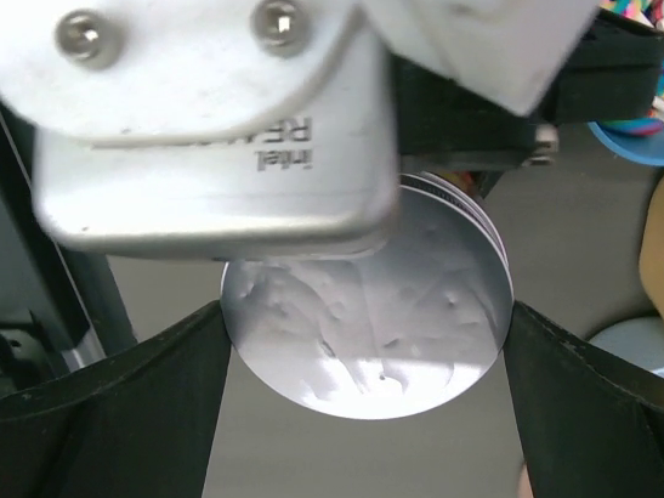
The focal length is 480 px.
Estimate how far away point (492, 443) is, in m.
0.319
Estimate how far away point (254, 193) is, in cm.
4.7
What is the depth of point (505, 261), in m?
0.134
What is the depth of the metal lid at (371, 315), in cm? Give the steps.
Actual size ≈ 8.3 cm
Edges: (255, 373), (502, 250)
Size in the image = √((502 - 255)² + (373 - 250)²) = 276 px
Depth = focal length · actual size / size in the image = 480 · 8.3 / 276 = 14.4 cm
